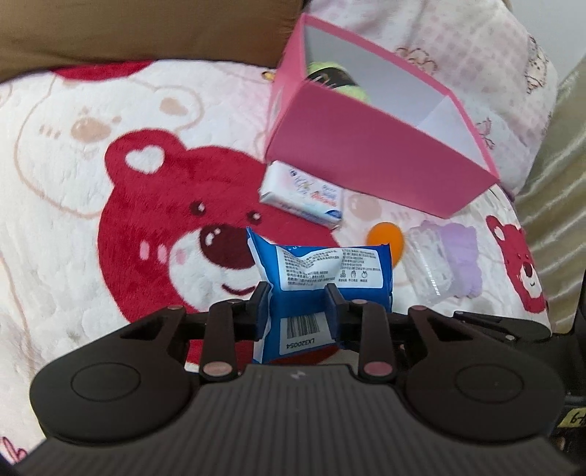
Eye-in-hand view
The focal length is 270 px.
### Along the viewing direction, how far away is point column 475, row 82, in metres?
0.384 metres.

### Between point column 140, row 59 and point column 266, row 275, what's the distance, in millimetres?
339 millimetres.

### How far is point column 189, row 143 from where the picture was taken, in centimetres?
25.2 centimetres.

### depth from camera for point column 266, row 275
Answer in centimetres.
14.4 centimetres.

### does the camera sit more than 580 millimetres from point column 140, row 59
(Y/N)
N.

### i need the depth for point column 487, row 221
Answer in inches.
16.8 inches.

